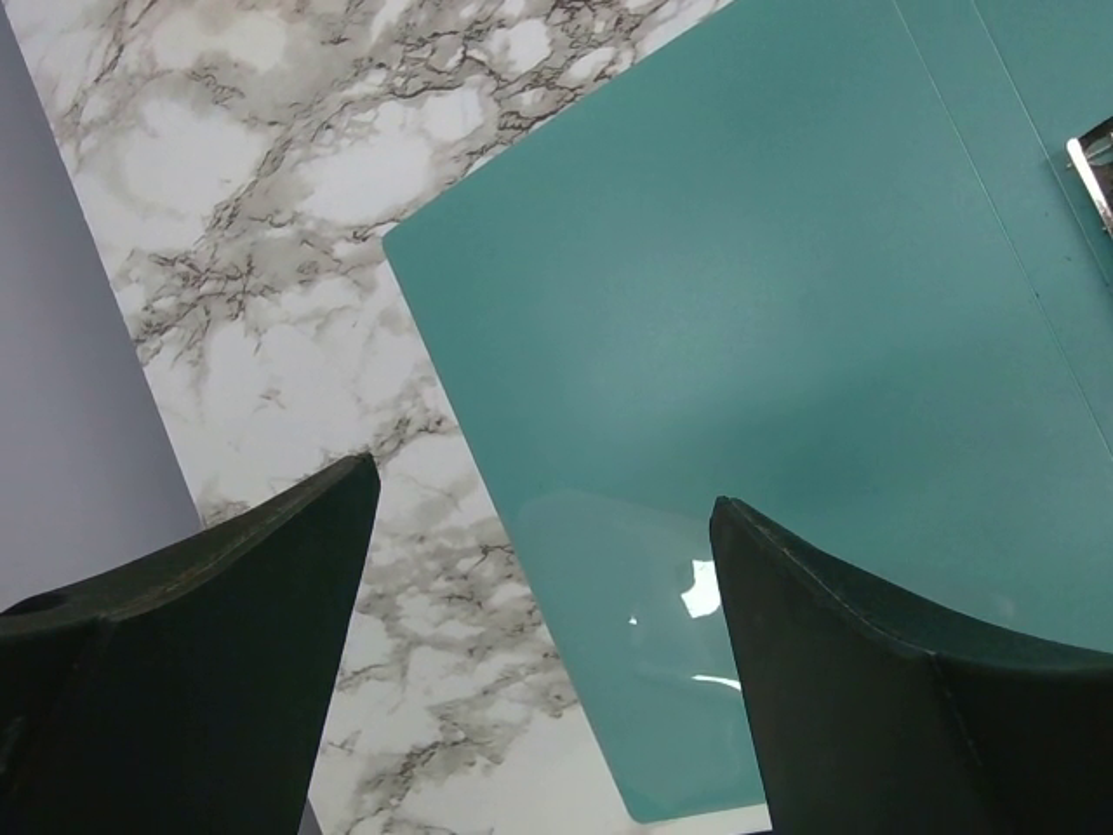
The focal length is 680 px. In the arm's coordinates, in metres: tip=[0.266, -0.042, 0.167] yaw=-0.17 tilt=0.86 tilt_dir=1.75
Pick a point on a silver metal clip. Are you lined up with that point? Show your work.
Silver metal clip: at (1084, 148)
Where the gripper would land, going straight down: (681, 443)
Offset right in the image ≈ 0.136 m
Offset up in the image ≈ 0.104 m
Image right, in the arm's axes = (cos(yaw), sin(yaw)) = (cos(-0.17), sin(-0.17)) = (0.986, -0.169)
Image up, in the arm's axes = (-sin(yaw), cos(yaw)) = (0.169, 0.986)
Move = offset right × image right + offset up × image up = 0.136 × (0.986, -0.169) + 0.104 × (0.169, 0.986) = (0.152, 0.080) m
Goal = tip + move = (0.266, -0.042) + (0.152, 0.080) = (0.418, 0.038) m
Distance to move = √(0.152² + 0.080²) = 0.172 m
Lined up (within 0.02 m)? 0.172 ≥ 0.02, so no
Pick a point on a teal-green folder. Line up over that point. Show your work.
Teal-green folder: at (790, 273)
Where the gripper would land, going straight down: (681, 443)
Offset right in the image ≈ 0.043 m
Offset up in the image ≈ 0.068 m
Image right, in the arm's axes = (cos(yaw), sin(yaw)) = (cos(-0.17), sin(-0.17)) = (0.986, -0.169)
Image up, in the arm's axes = (-sin(yaw), cos(yaw)) = (0.169, 0.986)
Move = offset right × image right + offset up × image up = 0.043 × (0.986, -0.169) + 0.068 × (0.169, 0.986) = (0.054, 0.060) m
Goal = tip + move = (0.266, -0.042) + (0.054, 0.060) = (0.320, 0.018) m
Distance to move = √(0.054² + 0.060²) = 0.081 m
Lined up before moving (within 0.02 m)? 0.081 ≥ 0.02, so no
